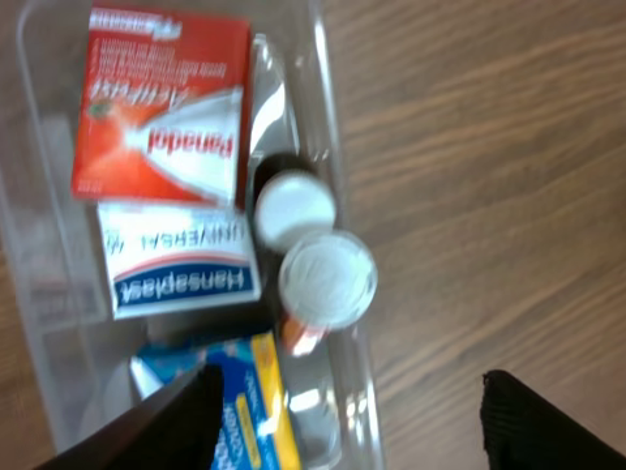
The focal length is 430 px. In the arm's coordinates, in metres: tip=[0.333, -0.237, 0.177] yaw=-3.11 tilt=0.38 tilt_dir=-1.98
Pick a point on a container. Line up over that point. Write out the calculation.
Container: pixel (17, 37)
Going straight down, the gripper lands at: (321, 312)
Error right in the picture ≈ -0.157 m
Error up in the picture ≈ 0.126 m
Picture right, in the arm's axes = (cos(yaw), sin(yaw)) = (cos(-3.11), sin(-3.11)) = (-1.000, -0.032)
Picture up, in the arm's axes = (-sin(yaw), cos(yaw)) = (0.032, -1.000)
Move = error right * picture right + error up * picture up = -0.157 * (-1.000, -0.032) + 0.126 * (0.032, -1.000) = (0.161, -0.121) m
New position = tip + move = (0.333, -0.237) + (0.161, -0.121) = (0.494, -0.358) m
Distance to move = sqrt(0.161^2 + (-0.121)^2) = 0.201 m
Lined up before the move (within 0.02 m)? 0.201 >= 0.02, so no
